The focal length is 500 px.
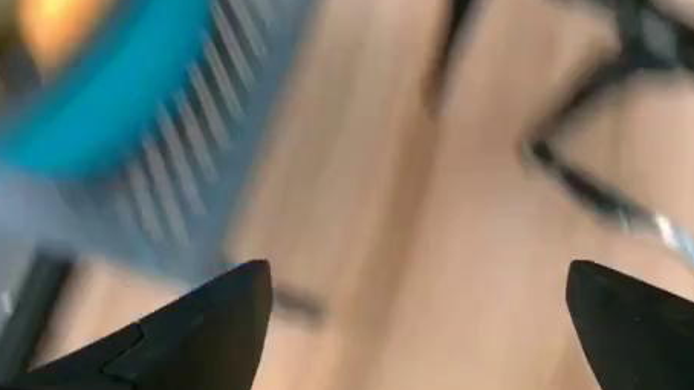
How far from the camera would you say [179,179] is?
0.221 metres

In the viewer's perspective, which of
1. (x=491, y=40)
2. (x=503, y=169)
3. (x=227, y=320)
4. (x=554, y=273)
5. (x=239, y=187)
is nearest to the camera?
(x=227, y=320)

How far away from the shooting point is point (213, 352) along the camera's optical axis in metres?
0.078

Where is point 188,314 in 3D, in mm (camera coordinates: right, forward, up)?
(-25, 79, -19)

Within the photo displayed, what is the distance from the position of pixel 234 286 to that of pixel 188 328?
0.018 metres

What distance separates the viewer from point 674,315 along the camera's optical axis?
74 millimetres

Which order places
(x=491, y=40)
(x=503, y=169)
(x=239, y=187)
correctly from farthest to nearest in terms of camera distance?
(x=491, y=40), (x=503, y=169), (x=239, y=187)

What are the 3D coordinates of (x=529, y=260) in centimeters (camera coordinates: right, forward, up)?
(11.7, 30.8, -4.2)

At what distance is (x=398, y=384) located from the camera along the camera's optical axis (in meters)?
0.310

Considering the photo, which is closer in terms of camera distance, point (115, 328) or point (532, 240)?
point (532, 240)

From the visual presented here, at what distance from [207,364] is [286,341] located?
277 mm

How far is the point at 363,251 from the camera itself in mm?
346

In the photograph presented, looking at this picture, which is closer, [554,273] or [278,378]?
[554,273]

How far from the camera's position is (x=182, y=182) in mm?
220

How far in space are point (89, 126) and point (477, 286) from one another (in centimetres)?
23.4

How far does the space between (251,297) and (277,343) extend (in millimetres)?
267

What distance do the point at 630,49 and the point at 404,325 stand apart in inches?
8.09

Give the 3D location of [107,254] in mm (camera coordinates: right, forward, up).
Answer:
(-104, 222, -26)

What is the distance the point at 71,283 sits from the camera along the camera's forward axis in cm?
41.6

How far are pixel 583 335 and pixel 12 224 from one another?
10.09 inches

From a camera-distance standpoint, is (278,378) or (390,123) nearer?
(278,378)

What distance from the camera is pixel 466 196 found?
1.097 ft

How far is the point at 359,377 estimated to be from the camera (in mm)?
319
